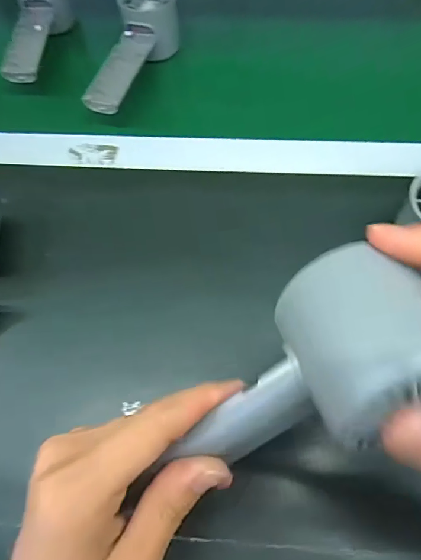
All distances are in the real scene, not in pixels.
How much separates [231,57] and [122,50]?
1.651 feet

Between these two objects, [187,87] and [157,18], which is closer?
[157,18]

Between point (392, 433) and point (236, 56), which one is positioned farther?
point (236, 56)

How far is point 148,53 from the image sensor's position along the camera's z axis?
39.7 cm

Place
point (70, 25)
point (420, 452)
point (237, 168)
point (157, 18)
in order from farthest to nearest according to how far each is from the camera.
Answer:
point (70, 25) > point (157, 18) > point (237, 168) > point (420, 452)

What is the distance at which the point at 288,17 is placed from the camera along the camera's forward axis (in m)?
0.79

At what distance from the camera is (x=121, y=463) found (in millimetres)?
140

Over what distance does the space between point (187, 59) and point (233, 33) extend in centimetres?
10.2

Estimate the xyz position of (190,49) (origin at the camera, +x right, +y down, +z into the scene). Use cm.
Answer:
(-3.8, -45.3, 79.6)

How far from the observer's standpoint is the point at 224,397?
15.7cm

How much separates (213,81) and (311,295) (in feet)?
2.65

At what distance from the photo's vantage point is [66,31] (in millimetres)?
465

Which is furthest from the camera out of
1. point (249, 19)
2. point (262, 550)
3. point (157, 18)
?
point (249, 19)

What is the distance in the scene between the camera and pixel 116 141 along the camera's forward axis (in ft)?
1.24

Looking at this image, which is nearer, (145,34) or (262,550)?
(262,550)

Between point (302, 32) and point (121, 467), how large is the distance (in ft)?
2.95

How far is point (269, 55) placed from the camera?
82.5 centimetres

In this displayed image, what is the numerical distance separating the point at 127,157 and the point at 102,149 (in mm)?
25

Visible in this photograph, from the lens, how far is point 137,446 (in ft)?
0.47

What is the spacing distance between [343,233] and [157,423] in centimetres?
30.2

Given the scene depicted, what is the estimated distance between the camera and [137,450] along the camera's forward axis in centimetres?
14.3

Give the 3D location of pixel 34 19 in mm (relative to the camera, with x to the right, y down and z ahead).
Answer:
(-177, -262, 410)

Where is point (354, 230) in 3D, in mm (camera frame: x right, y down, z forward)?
(138, -48, 388)
